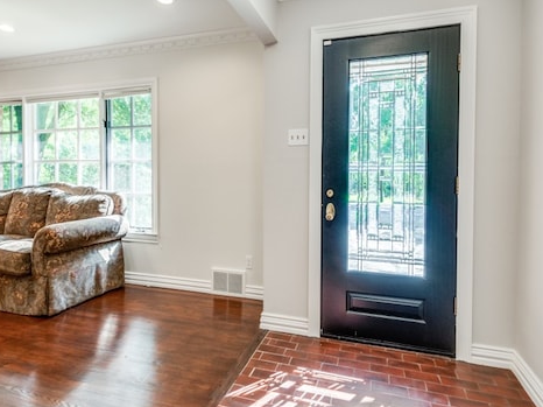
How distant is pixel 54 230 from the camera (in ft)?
8.60

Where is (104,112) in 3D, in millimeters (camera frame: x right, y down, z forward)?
(-1863, -1017, 3583)

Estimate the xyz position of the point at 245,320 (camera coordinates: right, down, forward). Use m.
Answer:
(-0.22, 0.94, 2.76)

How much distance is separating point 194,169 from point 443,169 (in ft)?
7.39

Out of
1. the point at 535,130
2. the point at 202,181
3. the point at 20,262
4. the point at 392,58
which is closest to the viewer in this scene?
the point at 535,130

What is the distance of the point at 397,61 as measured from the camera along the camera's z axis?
2.17m

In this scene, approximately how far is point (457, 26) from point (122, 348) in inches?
120

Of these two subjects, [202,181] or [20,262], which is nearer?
[20,262]

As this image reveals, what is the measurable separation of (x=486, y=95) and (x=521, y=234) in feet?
2.87

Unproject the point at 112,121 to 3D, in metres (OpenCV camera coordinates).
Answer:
(-1.79, -0.92, 3.63)

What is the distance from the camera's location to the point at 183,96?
3308mm

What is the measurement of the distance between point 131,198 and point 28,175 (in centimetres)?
150

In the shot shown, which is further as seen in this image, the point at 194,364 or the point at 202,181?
the point at 202,181

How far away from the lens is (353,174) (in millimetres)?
2304

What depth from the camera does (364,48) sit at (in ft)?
7.26

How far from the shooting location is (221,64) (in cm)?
316

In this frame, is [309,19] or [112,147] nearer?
[309,19]

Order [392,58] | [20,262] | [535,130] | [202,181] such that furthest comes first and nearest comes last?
[202,181] > [20,262] > [392,58] > [535,130]

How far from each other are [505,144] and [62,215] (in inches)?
147

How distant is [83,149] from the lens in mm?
3766

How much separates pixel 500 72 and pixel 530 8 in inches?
14.0

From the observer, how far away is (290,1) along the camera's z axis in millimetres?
2335

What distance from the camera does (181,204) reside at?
342cm
